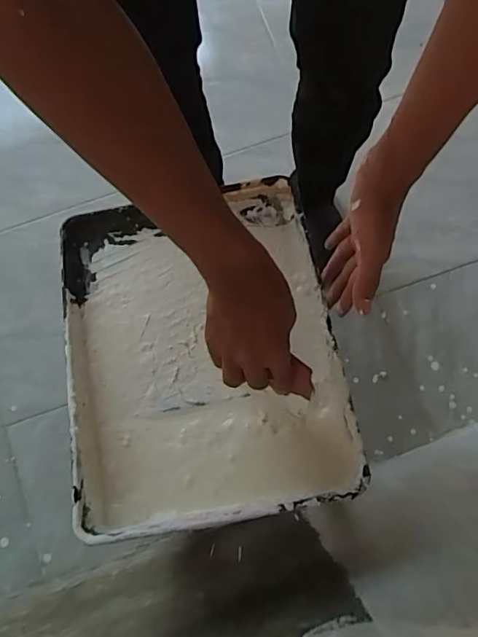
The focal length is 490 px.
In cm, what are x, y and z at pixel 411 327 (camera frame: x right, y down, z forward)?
(34.5, 1.8, 99.1)

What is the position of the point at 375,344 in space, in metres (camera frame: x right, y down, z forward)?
(0.273, 0.052, 0.987)

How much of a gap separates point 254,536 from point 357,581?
0.888ft

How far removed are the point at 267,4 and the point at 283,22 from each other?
0.178 ft

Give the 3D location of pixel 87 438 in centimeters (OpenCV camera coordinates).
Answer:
(-16.0, 12.6, 52.1)

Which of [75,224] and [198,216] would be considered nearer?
[198,216]

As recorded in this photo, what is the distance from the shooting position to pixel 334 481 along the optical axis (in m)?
0.501

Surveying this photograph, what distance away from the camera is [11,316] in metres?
1.010

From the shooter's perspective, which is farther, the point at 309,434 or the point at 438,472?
the point at 438,472

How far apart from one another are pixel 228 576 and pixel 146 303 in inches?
14.29

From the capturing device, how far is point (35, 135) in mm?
1047

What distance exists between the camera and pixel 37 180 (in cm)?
104.0

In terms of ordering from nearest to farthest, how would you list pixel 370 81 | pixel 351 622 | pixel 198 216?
pixel 198 216 → pixel 351 622 → pixel 370 81

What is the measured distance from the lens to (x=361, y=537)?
59.7 centimetres

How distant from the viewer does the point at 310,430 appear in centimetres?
52.4

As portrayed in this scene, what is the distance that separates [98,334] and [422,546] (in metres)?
0.416

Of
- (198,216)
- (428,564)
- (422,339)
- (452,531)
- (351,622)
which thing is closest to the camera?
(198,216)

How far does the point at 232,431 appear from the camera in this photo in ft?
1.737

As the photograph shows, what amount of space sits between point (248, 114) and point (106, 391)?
0.818 metres

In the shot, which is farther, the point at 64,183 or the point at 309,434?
the point at 64,183

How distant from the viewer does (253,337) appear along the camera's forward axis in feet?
1.334

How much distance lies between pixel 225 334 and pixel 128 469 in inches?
8.22

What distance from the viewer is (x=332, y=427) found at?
52.2cm
